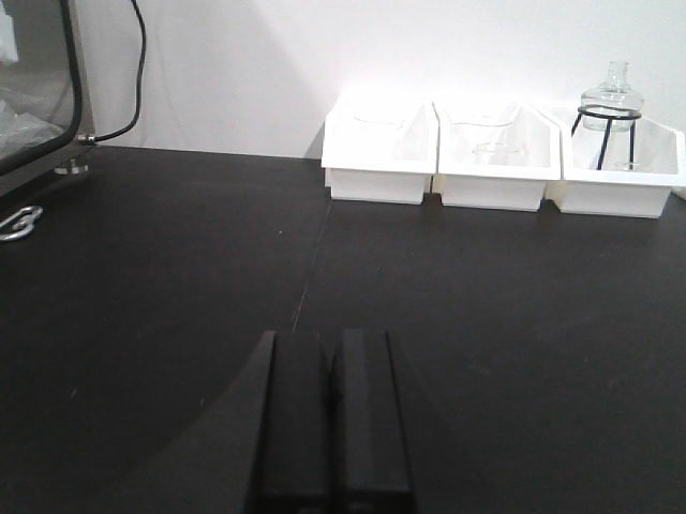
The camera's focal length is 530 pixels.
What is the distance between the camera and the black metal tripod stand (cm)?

That's 70.5 cm.

